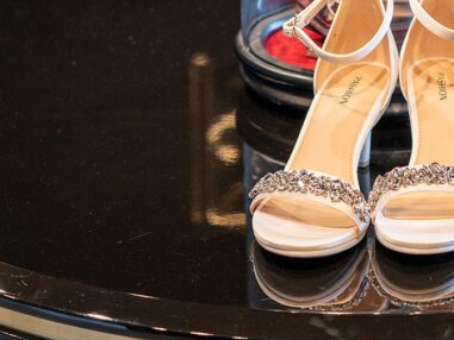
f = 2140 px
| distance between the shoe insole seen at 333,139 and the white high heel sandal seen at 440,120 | 8 cm |
